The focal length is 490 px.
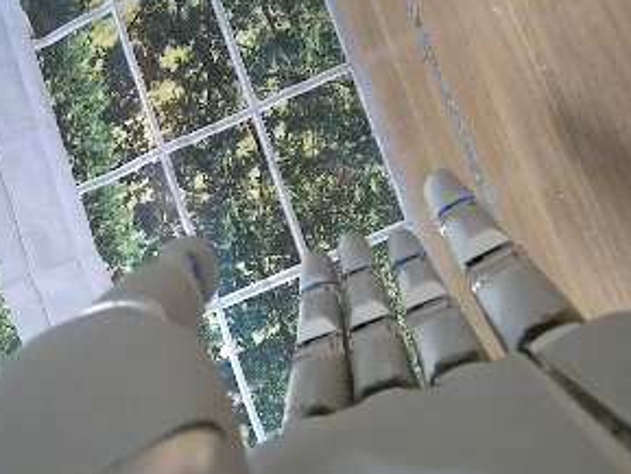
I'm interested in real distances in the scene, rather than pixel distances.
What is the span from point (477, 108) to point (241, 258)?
400mm

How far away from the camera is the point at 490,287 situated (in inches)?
4.34

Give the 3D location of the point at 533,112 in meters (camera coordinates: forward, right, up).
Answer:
(0.223, 0.099, 0.051)

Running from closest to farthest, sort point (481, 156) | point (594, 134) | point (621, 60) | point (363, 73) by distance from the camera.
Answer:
1. point (621, 60)
2. point (594, 134)
3. point (481, 156)
4. point (363, 73)

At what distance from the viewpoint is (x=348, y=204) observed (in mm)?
612

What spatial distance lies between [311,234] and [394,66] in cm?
22.9

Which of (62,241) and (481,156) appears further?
(62,241)

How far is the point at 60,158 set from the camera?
26.59 inches

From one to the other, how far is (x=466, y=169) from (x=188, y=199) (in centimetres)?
40.4

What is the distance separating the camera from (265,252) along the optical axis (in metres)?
0.622

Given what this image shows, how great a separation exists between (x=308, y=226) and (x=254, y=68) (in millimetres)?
202

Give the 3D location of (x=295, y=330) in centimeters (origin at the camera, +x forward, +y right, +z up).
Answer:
(60.9, -2.4, -11.1)

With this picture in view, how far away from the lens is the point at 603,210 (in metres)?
0.191

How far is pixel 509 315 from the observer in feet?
0.328

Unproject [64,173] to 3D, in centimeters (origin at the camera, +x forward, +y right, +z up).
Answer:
(67.3, -33.8, 7.6)

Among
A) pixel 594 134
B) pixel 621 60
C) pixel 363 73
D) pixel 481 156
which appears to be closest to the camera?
pixel 621 60

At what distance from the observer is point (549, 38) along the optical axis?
19.1 centimetres

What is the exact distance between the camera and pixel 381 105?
0.575m

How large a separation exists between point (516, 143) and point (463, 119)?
0.231ft

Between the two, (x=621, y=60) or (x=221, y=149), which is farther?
(x=221, y=149)

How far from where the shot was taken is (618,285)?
196mm

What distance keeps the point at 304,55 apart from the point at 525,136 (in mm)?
449

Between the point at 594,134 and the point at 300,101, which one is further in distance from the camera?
the point at 300,101
